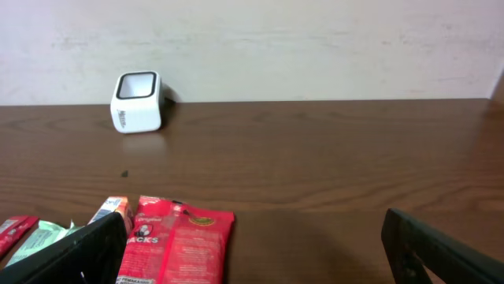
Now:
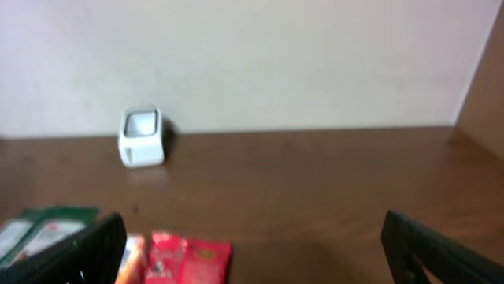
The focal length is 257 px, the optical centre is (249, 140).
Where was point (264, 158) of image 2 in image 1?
[273, 126]
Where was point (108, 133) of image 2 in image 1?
[102, 101]
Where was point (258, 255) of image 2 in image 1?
[267, 225]
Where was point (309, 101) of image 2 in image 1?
[325, 67]
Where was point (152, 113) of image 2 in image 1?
[149, 75]
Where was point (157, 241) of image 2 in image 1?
[144, 204]
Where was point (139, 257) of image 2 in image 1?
hidden
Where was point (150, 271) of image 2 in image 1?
[132, 235]
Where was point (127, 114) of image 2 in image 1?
[122, 76]
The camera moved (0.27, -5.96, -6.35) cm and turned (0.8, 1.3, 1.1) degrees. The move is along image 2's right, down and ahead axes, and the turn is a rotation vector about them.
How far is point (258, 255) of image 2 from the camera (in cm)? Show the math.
Match in image 1: (267, 225)
Lens distortion: small
Corrected for the turn = (267, 225) rotated by (-0.8, -1.3, -1.1) degrees = (263, 229)
Shift in y = 229 − 255 = -26 px
Pixels from centre = 229 − 140 = 89 px
Depth = (focal length × move down − pixels from centre × move ahead) ÷ shift = (257 × (-5.96) − 89 × (-6.35)) ÷ (-26) = (-1531.72 − (-565.15)) ÷ (-26) = -966.57 ÷ (-26) = 37.2 cm
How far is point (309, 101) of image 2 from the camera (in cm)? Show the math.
Match in image 1: (325, 67)
Lens distortion: small
Corrected for the turn = (325, 67) rotated by (-0.8, -1.3, -1.1) degrees = (317, 70)
Shift in y = 70 − 101 = -31 px
Pixels from centre = 70 − 140 = -70 px
Depth = (focal length × move down − pixels from centre × move ahead) ÷ shift = (257 × (-5.96) − (-70) × (-6.35)) ÷ (-31) = (-1531.72 − 444.5) ÷ (-31) = -1976.22 ÷ (-31) = 63.7 cm
